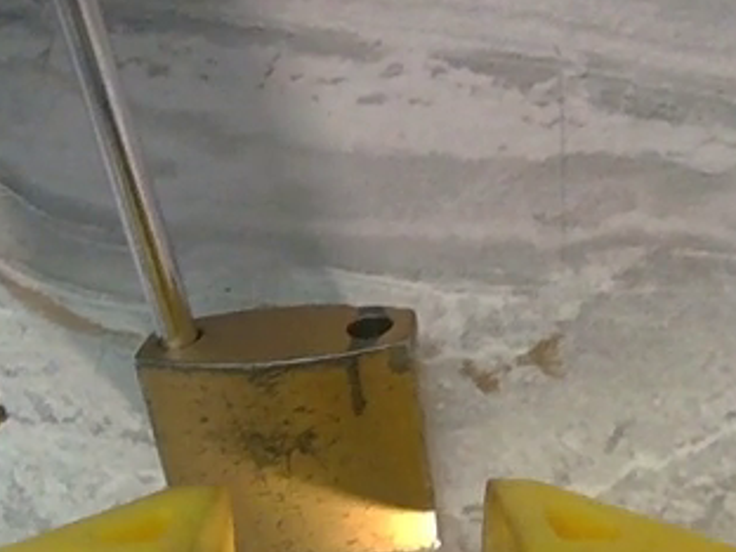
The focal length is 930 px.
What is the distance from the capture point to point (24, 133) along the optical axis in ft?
0.391

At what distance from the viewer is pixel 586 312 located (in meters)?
0.104

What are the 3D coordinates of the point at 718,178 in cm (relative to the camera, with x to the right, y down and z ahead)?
(3.7, -1.1, 9.9)

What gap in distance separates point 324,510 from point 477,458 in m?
0.020

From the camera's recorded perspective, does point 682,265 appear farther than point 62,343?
No

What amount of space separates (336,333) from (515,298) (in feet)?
0.071

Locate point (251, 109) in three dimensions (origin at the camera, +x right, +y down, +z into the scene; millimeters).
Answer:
(-14, -20, 111)

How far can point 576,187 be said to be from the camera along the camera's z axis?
10.3 cm

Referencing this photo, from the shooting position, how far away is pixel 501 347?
0.352ft

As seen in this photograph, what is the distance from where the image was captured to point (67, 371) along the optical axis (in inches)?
4.80

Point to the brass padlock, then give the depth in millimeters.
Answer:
(286,428), 96 millimeters

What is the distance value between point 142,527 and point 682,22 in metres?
0.074

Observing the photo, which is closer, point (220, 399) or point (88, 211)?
point (220, 399)

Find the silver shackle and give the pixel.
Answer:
[81, 43]

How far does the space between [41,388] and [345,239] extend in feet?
0.154

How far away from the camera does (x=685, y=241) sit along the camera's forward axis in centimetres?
10.1

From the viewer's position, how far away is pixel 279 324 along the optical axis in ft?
0.336

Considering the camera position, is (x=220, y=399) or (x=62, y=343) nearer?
(x=220, y=399)

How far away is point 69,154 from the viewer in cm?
11.8
